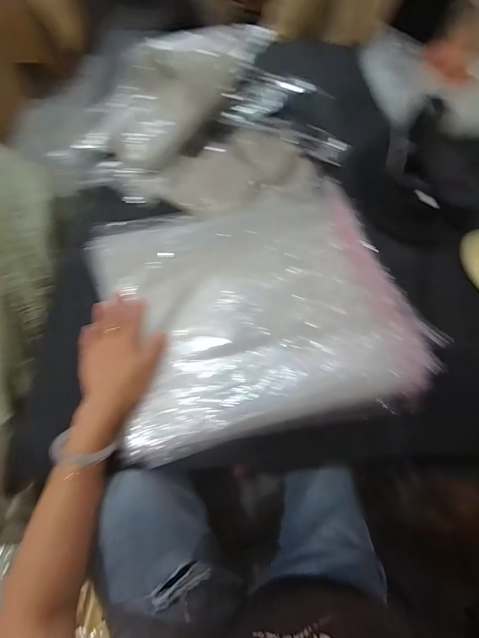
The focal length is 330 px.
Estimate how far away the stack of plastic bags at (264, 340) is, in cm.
44.8
